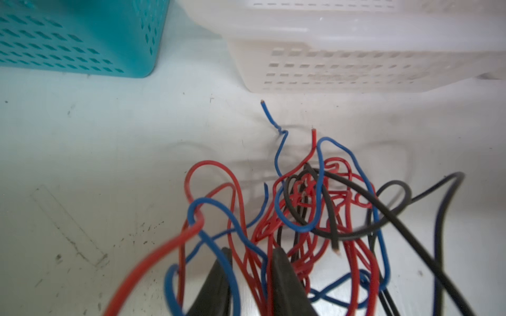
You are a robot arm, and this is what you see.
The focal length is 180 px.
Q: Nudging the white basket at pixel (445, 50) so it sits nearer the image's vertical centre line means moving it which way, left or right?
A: left
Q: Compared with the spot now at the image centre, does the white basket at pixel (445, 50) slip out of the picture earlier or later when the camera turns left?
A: earlier
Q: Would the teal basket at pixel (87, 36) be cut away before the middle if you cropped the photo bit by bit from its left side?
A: yes
